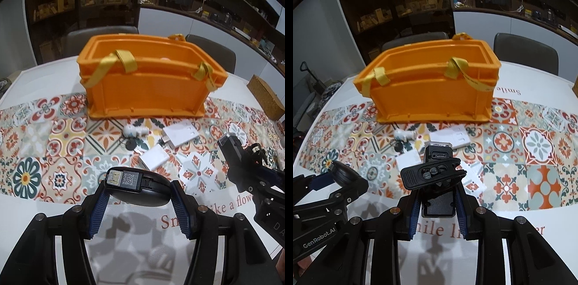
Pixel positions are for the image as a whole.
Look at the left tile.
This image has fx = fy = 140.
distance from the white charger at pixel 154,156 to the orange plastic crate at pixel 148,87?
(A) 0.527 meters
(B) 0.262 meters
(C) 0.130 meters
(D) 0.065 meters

(C) 0.130 meters

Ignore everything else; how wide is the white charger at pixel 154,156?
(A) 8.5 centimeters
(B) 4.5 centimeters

(B) 4.5 centimeters

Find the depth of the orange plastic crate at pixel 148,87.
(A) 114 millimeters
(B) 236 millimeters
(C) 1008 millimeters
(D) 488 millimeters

(B) 236 millimeters

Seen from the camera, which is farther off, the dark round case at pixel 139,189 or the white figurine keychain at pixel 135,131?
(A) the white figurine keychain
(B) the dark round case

(A) the white figurine keychain

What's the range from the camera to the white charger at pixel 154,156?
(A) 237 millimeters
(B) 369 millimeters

(A) 237 millimeters

